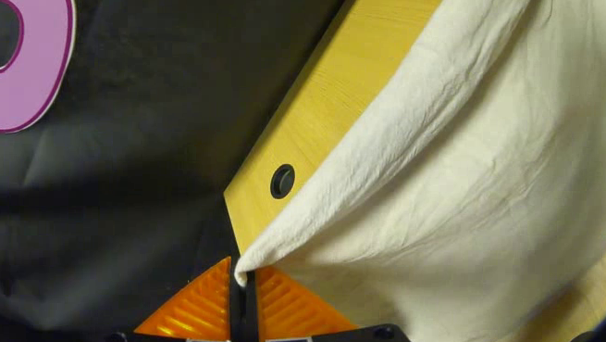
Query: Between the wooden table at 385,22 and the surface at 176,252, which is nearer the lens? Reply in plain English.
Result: Depth-wise, of the surface at 176,252 and the wooden table at 385,22, the nearer is the wooden table at 385,22.
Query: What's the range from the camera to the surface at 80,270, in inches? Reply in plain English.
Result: Along the camera's viewing axis, the surface at 80,270 is 15.7 in out.
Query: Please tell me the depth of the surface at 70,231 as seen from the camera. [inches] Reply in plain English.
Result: The surface at 70,231 sits 14.6 in from the camera.
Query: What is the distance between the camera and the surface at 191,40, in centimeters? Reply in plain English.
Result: The depth of the surface at 191,40 is 33.0 cm.
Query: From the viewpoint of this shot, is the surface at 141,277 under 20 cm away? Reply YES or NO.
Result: NO
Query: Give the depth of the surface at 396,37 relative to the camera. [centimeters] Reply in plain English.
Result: The surface at 396,37 lies at roughly 33.3 cm from the camera.
